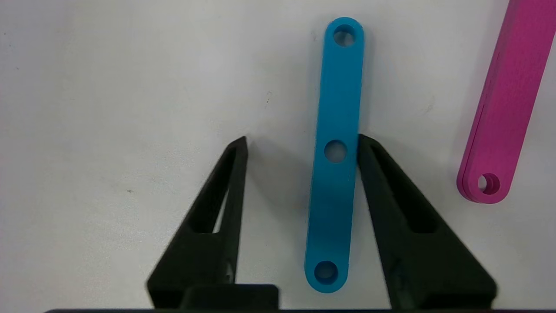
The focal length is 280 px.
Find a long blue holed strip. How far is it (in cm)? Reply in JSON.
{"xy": [332, 184], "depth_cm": 12.0}
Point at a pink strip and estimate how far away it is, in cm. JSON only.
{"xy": [504, 109], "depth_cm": 11.9}
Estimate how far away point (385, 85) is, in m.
0.129
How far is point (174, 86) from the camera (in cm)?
13.2
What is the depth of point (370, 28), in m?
0.131
